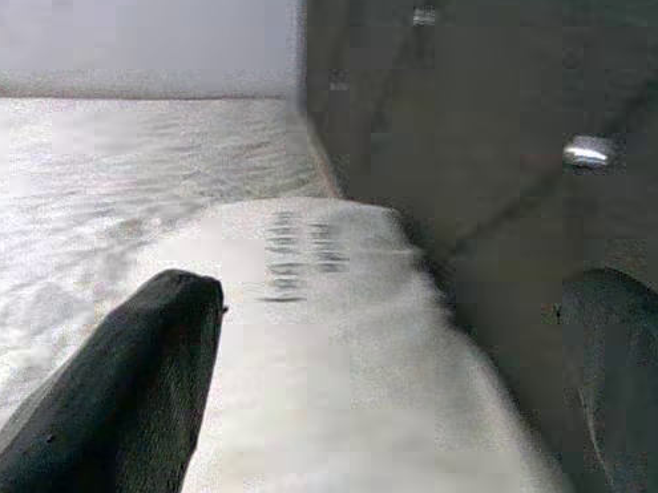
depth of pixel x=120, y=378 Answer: about 6.6 cm
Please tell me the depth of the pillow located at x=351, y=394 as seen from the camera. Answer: about 35.5 cm
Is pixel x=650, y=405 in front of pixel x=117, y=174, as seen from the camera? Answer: yep
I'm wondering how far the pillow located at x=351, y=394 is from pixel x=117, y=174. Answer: about 76.8 cm
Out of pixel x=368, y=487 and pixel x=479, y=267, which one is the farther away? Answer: pixel x=479, y=267
